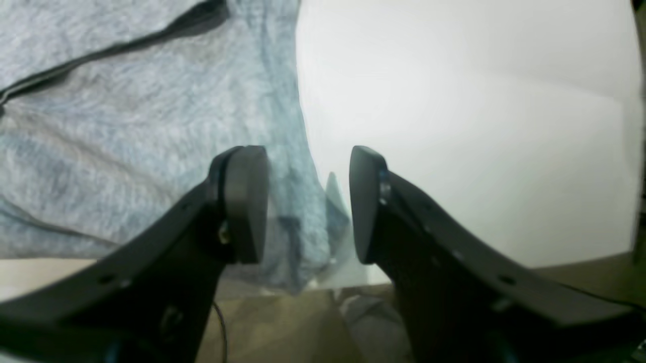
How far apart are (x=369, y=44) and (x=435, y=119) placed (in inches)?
2.38

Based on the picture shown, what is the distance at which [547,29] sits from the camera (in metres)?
0.179

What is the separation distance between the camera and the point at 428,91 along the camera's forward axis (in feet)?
0.558

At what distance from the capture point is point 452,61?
171 mm

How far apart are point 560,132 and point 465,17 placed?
0.333ft

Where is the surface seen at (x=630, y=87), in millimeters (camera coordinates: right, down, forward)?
(217, -67, 191)

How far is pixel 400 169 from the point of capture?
0.171 meters

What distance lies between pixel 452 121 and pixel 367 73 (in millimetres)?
62

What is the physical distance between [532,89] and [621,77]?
0.236 ft

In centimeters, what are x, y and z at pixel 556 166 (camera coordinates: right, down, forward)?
(15.9, -1.0, 18.8)

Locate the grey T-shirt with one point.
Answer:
[166,111]

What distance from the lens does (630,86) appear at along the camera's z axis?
0.626ft

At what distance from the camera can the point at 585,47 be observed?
184mm

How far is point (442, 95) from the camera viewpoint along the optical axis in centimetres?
17.2

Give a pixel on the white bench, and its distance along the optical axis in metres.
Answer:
[454,126], 0.174 metres

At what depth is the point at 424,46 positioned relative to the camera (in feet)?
0.551
